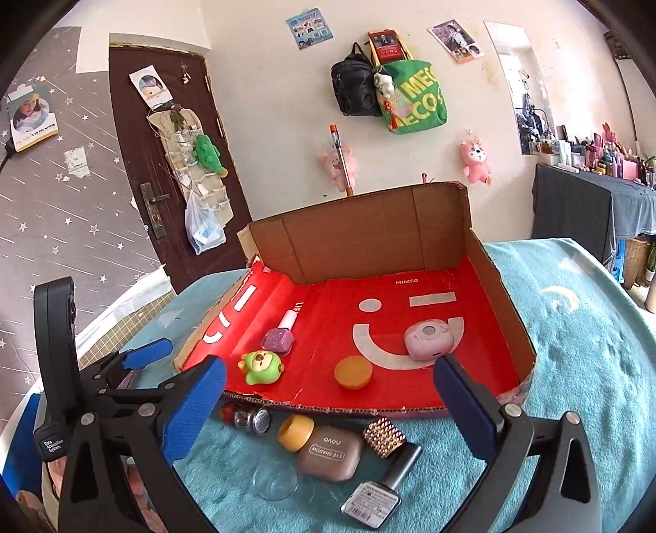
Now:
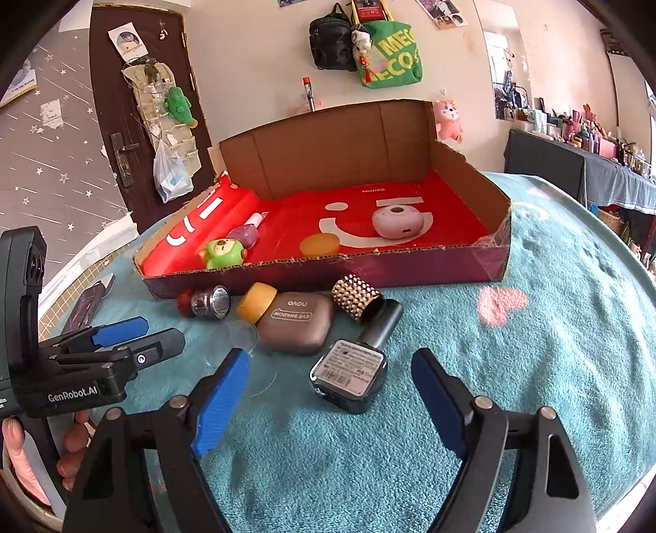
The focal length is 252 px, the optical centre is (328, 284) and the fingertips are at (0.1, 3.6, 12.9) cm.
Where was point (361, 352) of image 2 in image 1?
[381, 494]
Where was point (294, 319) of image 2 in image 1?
[329, 457]
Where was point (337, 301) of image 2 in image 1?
[367, 440]
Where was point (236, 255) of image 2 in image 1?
[274, 370]
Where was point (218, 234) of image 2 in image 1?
[254, 333]
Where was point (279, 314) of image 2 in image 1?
[316, 450]
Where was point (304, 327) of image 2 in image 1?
[337, 466]
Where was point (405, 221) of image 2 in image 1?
[436, 346]
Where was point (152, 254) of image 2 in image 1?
[190, 356]
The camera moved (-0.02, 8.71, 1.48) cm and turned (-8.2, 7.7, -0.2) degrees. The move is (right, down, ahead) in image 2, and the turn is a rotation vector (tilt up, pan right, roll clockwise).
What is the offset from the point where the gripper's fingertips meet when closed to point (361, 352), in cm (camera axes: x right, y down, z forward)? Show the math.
Match in image 1: (381, 494)
Lens distortion: too large to triangulate
Depth by eye ≈ 13.2 cm
Right of the camera = (x - centre x) × depth / focal length = (361 - 328) × 13.2 / 252 = 1.7 cm
Down from the camera = (y - centre y) × depth / focal length = (352 - 284) × 13.2 / 252 = 3.6 cm
From the fingertips = (right, down, depth) - fingertips = (1.7, 3.6, 13.2) - (0.1, 3.6, 12.9) = (1.6, 0.0, 0.3) cm
Would closing now pinch that exact spot? yes
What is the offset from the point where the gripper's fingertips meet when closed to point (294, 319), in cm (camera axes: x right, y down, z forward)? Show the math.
Match in image 1: (329, 457)
Lens distortion: too large to triangulate
Depth by eye ≈ 16.5 cm
Right of the camera = (x - centre x) × depth / focal length = (294 - 328) × 16.5 / 252 = -2.2 cm
Down from the camera = (y - centre y) × depth / focal length = (319 - 284) × 16.5 / 252 = 2.3 cm
From the fingertips = (right, down, depth) - fingertips = (-2.2, 2.3, 16.5) - (0.1, 3.6, 12.9) = (-2.3, -1.3, 3.6) cm
Would closing now pinch that exact spot? no
